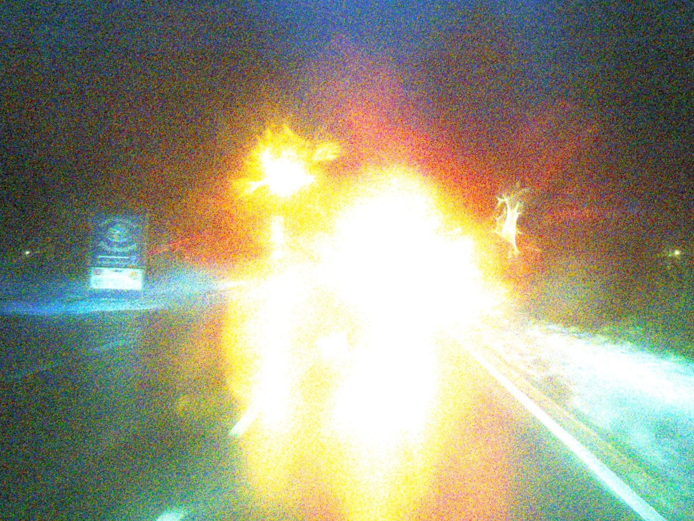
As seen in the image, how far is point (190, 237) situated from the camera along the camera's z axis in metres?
54.2

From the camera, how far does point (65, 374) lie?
34.7ft

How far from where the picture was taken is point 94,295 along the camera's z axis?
23.9m

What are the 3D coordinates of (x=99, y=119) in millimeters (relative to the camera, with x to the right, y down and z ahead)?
(-14623, -7947, 47375)

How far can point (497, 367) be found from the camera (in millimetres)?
11454

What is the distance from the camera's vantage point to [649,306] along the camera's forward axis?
21808 mm

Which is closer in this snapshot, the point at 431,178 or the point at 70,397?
the point at 70,397

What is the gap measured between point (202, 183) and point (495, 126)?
35888 millimetres

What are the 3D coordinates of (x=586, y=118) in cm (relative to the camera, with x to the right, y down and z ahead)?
(499, -284, 1609)

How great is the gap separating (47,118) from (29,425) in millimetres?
49565

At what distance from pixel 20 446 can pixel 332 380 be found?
446cm

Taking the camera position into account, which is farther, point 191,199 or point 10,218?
point 10,218

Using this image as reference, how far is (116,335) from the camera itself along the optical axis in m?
24.1

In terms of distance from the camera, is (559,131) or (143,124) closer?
(559,131)

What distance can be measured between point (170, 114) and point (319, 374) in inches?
1391

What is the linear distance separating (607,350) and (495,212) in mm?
34469

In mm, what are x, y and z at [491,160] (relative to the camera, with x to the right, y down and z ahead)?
(12747, -8412, 68580)

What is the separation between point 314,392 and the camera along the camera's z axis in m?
9.56

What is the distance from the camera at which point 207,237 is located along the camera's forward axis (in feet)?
158

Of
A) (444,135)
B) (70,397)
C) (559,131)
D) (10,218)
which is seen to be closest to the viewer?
(70,397)

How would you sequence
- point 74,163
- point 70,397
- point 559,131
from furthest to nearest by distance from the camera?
point 74,163 > point 559,131 > point 70,397

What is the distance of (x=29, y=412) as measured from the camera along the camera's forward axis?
795 centimetres

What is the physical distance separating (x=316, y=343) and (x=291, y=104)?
109 ft
